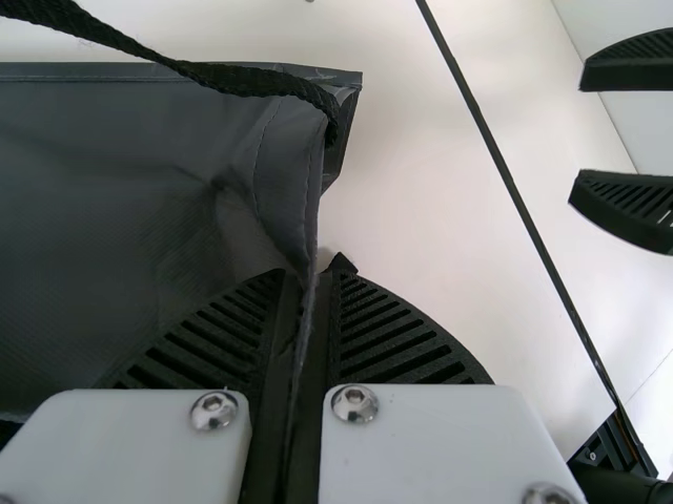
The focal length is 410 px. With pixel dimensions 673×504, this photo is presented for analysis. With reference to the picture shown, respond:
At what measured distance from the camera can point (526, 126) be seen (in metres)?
0.553

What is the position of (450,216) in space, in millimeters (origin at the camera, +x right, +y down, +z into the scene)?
(125, -31, 451)

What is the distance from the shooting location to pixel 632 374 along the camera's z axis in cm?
52.5

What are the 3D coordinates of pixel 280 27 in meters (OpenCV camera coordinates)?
(-0.057, -0.220, 0.411)

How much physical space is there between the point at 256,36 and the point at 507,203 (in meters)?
0.340

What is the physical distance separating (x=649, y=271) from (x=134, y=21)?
0.722m

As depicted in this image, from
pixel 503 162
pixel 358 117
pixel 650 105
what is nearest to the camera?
pixel 358 117

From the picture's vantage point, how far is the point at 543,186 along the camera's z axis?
0.538m

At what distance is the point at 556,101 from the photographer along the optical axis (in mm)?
603

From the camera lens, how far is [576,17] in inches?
25.94

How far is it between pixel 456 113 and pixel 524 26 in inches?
9.77

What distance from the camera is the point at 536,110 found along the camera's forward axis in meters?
0.573

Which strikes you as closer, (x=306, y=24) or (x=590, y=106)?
(x=306, y=24)

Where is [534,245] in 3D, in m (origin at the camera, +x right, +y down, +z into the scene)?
(0.244, 0.000, 0.504)

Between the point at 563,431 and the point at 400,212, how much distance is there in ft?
0.993

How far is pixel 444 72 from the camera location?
50.6cm

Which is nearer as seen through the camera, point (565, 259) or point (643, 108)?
point (565, 259)

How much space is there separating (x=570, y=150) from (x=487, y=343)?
337 mm

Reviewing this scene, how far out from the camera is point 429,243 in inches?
16.88

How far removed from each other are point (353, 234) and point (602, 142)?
1.598 ft

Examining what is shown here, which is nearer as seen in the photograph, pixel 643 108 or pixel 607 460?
pixel 607 460

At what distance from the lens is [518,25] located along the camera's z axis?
60.7cm

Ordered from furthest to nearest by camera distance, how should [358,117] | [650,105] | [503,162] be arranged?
[650,105], [503,162], [358,117]
